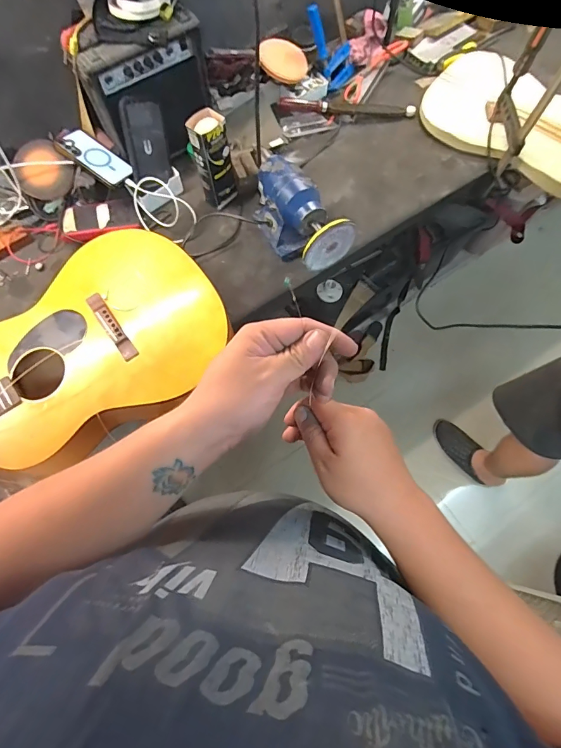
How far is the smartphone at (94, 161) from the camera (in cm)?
86.9
